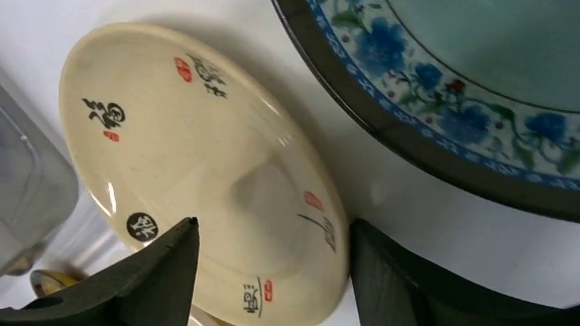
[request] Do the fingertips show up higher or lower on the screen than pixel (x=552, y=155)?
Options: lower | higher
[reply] lower
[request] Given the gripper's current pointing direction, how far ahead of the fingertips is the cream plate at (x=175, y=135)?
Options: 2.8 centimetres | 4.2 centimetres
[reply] 4.2 centimetres
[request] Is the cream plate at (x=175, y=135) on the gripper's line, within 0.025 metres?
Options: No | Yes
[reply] No
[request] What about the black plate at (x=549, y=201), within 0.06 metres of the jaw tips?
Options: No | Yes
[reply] No
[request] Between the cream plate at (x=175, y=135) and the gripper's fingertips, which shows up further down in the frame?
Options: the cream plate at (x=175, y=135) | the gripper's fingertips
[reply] the gripper's fingertips
